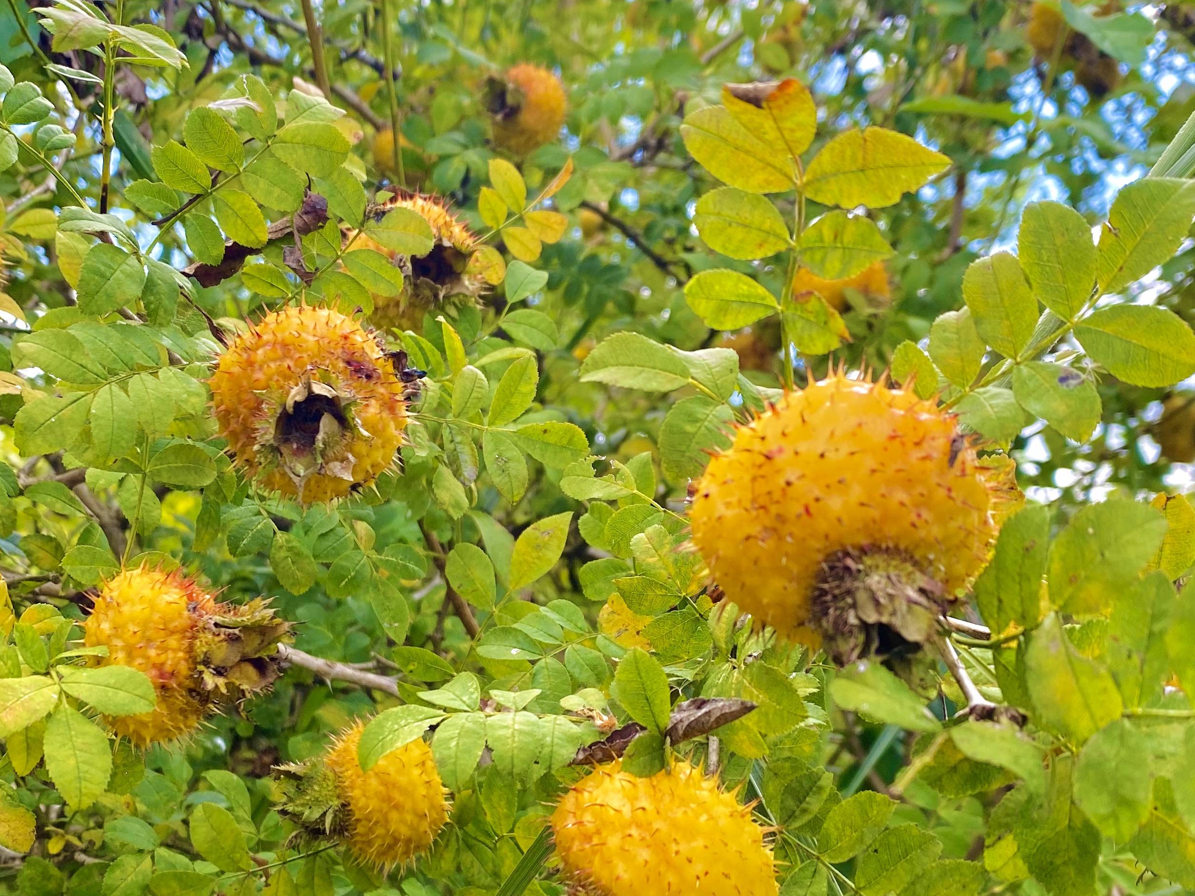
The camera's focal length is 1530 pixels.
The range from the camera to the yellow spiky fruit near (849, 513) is 181 millimeters.
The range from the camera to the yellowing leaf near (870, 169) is 211 millimeters.
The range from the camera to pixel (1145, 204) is 202 millimeters.
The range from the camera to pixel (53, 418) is 250 millimeters.
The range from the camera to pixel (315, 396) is 248 millimeters.
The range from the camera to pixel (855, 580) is 179 millimeters.
